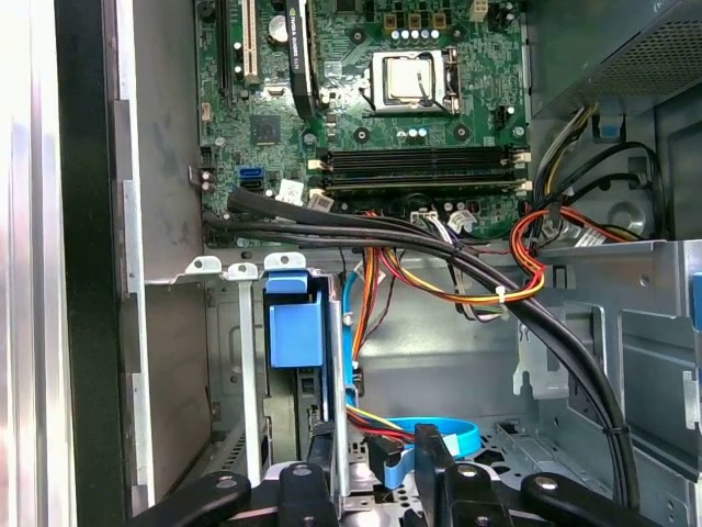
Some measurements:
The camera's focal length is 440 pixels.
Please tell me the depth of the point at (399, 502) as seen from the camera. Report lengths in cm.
Its depth is about 22.3 cm.

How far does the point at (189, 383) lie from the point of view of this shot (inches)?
About 11.1 in.

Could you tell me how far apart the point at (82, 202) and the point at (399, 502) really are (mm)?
It's about 202 mm.

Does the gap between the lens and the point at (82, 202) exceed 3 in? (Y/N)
Y

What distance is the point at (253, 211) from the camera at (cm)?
It's 25.6 cm away.

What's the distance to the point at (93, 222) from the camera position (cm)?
The camera is 16.3 cm from the point at (93, 222).

